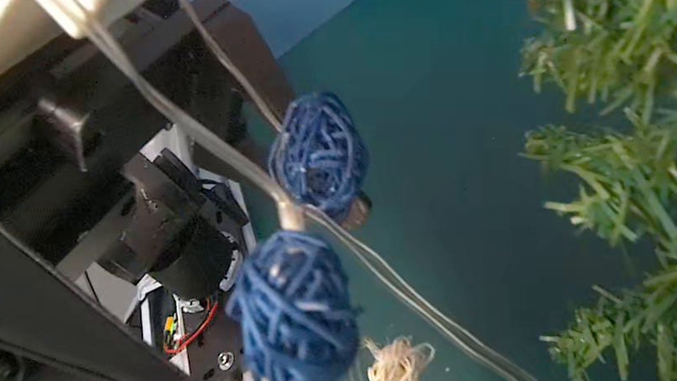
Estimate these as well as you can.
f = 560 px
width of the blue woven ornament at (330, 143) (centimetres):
2.6
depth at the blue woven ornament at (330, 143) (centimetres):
15.4
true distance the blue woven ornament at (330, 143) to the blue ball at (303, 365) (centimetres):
5.8
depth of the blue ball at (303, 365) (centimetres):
11.8
